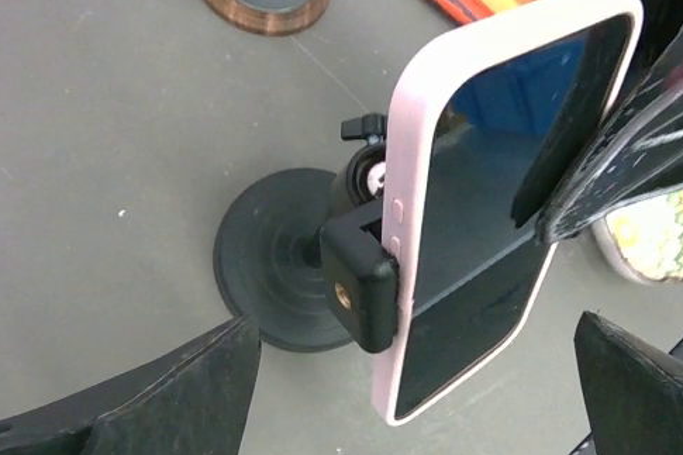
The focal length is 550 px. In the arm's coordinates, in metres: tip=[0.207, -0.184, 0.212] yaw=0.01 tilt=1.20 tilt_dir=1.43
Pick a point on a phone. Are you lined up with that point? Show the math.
Phone: pixel (489, 202)
Spot straight below the gripper: (403, 334)
Gap right in the image ≈ 0.011 m
Gap up in the image ≈ 0.030 m
Image right, in the arm's axes = (cos(yaw), sin(yaw)) = (cos(0.01), sin(0.01)) = (1.000, 0.010)
Image up, in the arm's axes = (-sin(yaw), cos(yaw)) = (-0.010, 1.000)
Move = gap right × image right + gap up × image up = 0.011 × (1.000, 0.010) + 0.030 × (-0.010, 1.000) = (0.011, 0.030) m
Goal = tip + move = (0.207, -0.184) + (0.011, 0.030) = (0.218, -0.154) m
Distance to move = √(0.011² + 0.030²) = 0.032 m
Lined up (within 0.02 m)? 0.032 ≥ 0.02, so no
